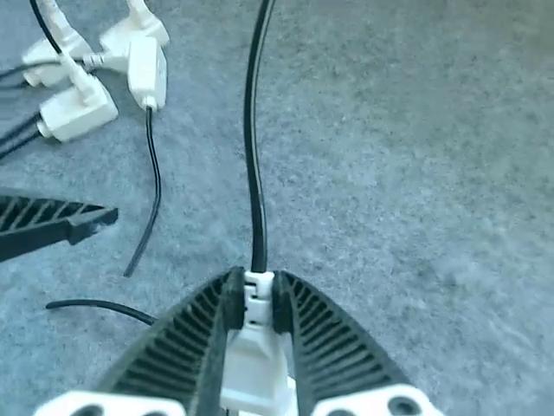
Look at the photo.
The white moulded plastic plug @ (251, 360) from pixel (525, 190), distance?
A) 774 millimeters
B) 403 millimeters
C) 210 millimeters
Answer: C)
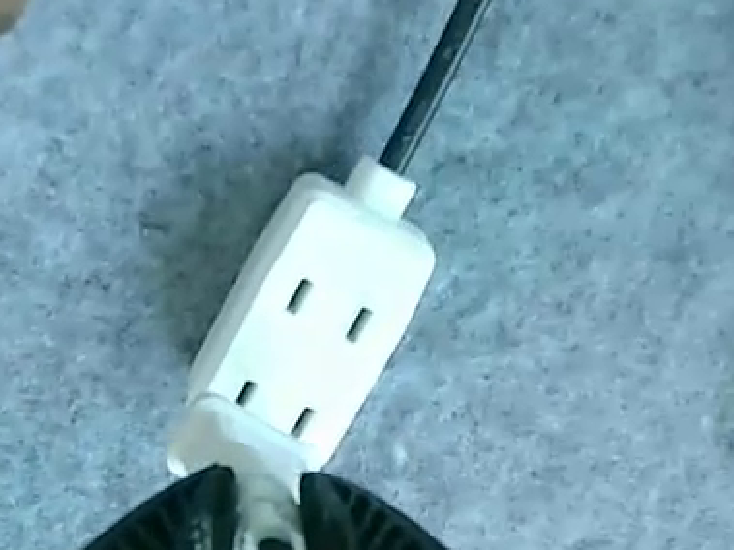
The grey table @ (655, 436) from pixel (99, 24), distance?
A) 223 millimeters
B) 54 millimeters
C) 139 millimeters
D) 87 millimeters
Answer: C)
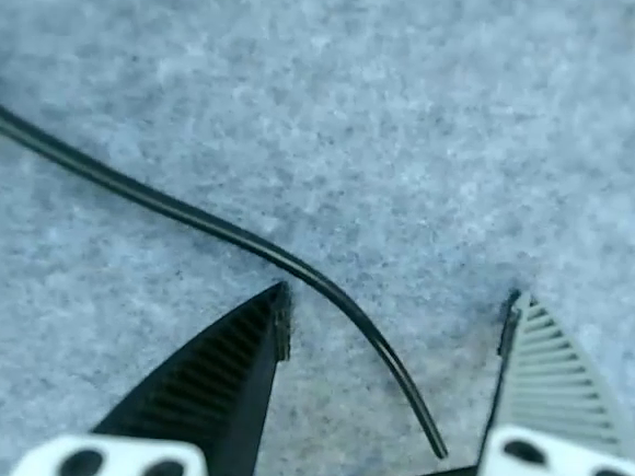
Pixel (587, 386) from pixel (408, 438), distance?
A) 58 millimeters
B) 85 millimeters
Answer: A)
